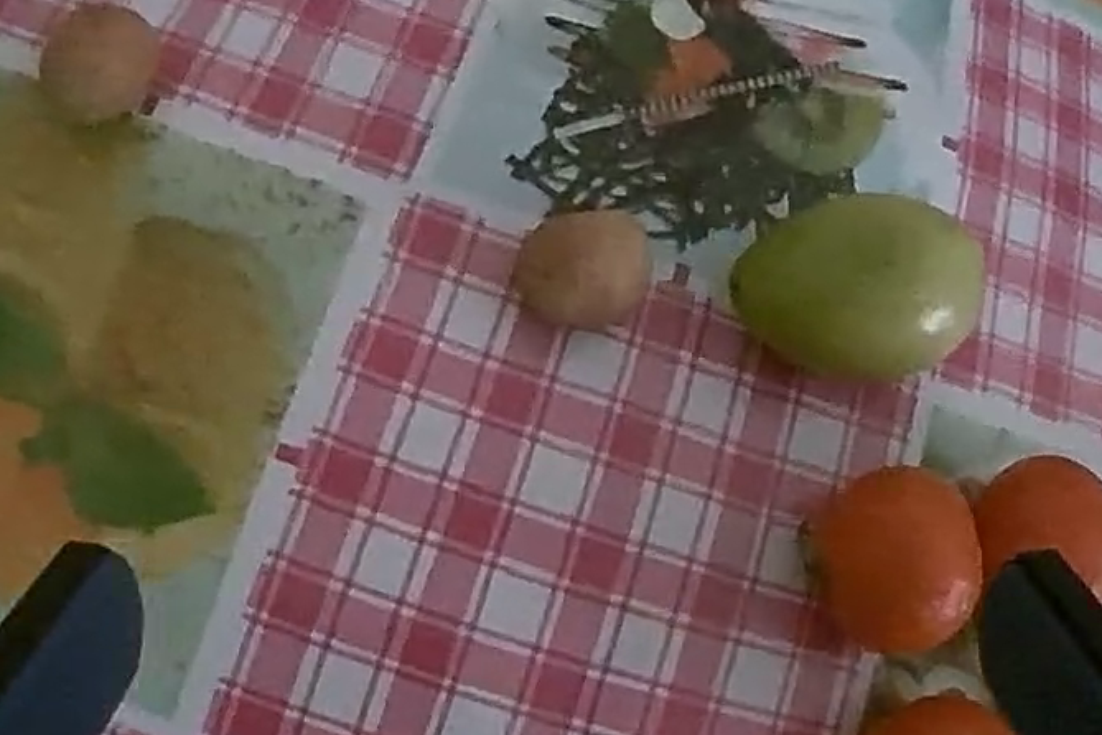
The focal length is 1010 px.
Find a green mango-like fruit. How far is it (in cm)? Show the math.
Position in the image: (857, 285)
Edge pixels: (856, 193), (856, 381)
Apparent size = 381 - 193 = 188 px
Actual size ~ 3.7 cm
Depth = focal length * actual size / apparent size = 1010 * 3.7 / 188 = 19.9 cm
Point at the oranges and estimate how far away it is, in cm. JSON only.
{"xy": [898, 562], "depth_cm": 16.9}
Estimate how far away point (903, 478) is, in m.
0.178
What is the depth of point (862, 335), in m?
0.186
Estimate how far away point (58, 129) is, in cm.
20.1
